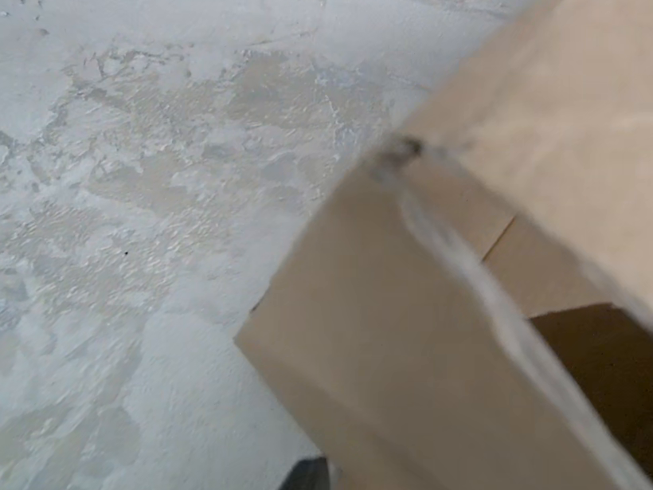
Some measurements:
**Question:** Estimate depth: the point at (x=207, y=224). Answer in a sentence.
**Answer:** That's 22.3 cm.

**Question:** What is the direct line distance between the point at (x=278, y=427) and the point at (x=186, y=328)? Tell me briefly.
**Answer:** approx 4.7 cm

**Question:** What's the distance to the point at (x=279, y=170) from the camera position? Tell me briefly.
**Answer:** 23.2 cm or so.

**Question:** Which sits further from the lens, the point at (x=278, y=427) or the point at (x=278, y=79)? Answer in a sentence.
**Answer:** The point at (x=278, y=79) sits farther back.

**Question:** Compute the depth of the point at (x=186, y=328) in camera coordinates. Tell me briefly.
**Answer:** Somewhere near 20.7 cm.

